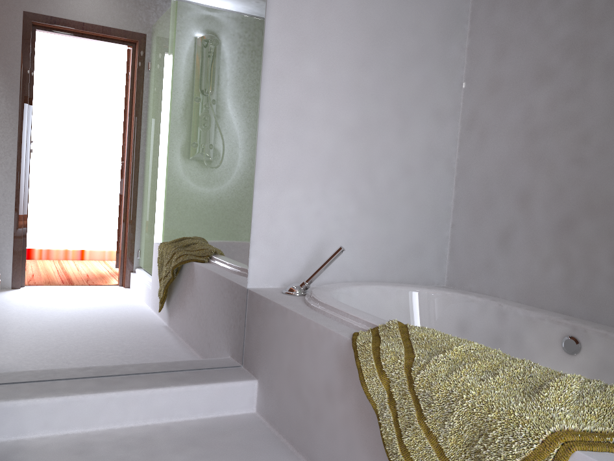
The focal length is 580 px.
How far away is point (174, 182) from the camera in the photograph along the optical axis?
85.1 inches

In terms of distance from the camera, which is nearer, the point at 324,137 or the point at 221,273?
the point at 221,273

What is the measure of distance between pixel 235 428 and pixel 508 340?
108cm

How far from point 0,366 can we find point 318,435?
1.10 m

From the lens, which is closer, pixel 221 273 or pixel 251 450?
pixel 251 450

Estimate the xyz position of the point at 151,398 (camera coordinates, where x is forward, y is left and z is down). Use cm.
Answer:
(203, 55, 59)

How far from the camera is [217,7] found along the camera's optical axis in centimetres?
217

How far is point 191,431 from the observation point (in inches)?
78.9

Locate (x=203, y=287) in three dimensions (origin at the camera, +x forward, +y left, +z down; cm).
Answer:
(225, 41, 22)

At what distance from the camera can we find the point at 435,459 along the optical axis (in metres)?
1.23

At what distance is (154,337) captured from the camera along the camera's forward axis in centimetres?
218

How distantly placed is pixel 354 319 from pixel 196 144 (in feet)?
3.00

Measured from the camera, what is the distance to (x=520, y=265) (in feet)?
7.99

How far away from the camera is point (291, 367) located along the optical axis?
196 cm

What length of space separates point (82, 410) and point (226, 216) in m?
0.86

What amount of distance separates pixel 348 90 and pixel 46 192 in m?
1.29

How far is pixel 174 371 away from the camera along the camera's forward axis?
2.24 m

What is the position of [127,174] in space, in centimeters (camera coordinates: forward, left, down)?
(208, 65, -20)

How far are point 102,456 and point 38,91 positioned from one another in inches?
47.4

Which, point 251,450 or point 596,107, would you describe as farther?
point 596,107

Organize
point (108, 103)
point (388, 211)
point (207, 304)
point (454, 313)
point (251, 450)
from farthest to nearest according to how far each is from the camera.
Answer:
point (388, 211), point (454, 313), point (207, 304), point (108, 103), point (251, 450)

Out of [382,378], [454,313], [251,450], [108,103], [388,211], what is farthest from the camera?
[388,211]

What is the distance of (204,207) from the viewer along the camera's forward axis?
7.29 feet
